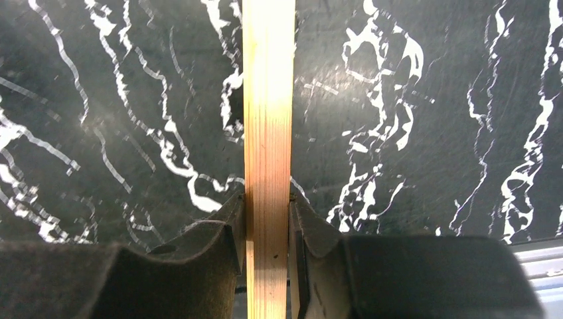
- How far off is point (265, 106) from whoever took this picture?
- 118 mm
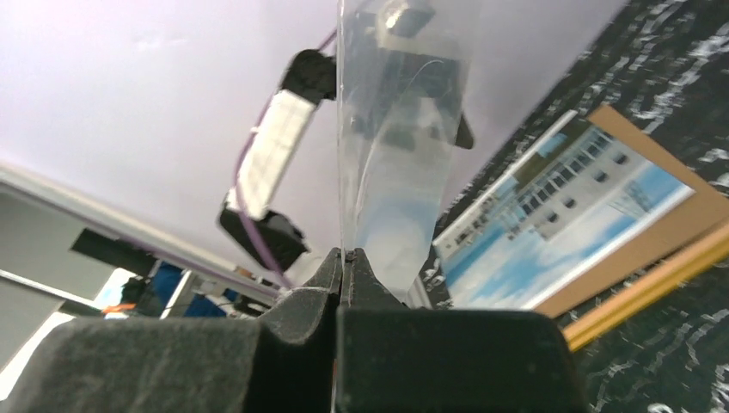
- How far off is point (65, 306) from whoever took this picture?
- 2642 mm
